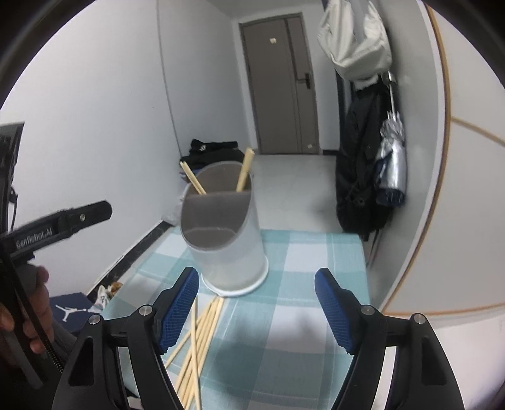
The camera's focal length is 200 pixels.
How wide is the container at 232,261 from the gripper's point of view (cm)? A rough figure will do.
10cm
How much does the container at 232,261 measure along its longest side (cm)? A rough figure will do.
21cm
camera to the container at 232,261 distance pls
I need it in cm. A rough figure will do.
25cm
